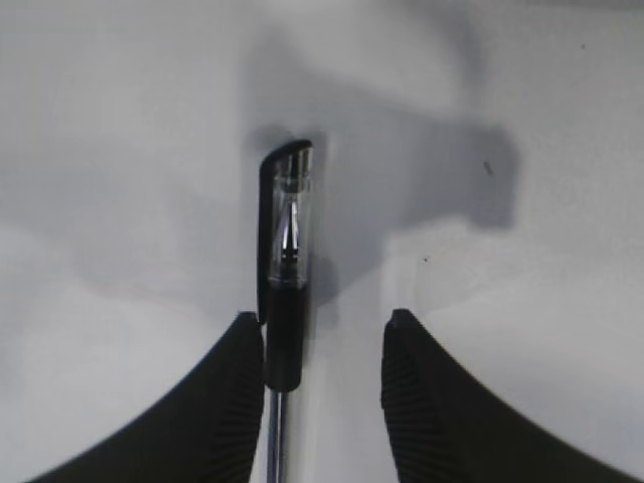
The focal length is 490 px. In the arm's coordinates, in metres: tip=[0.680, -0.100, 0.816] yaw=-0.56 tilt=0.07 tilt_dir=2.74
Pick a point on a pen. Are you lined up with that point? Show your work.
Pen: pixel (287, 262)
Where the gripper would land: (322, 291)
Offset right in the picture ≈ -0.008 m
Offset up in the picture ≈ 0.011 m
Picture right, in the arm's axes = (cos(yaw), sin(yaw)) = (cos(-0.56), sin(-0.56)) = (0.847, -0.531)
Picture up, in the arm's axes = (-sin(yaw), cos(yaw)) = (0.531, 0.847)
Move = offset right · picture right + offset up · picture up = -0.008 · (0.847, -0.531) + 0.011 · (0.531, 0.847) = (-0.001, 0.014) m
New position = tip + move = (0.680, -0.100) + (-0.001, 0.014) = (0.679, -0.086) m
Length of the move = √((-0.001)² + 0.014²) = 0.014 m
Lined up (within 0.02 m)? 0.014 < 0.02, so yes
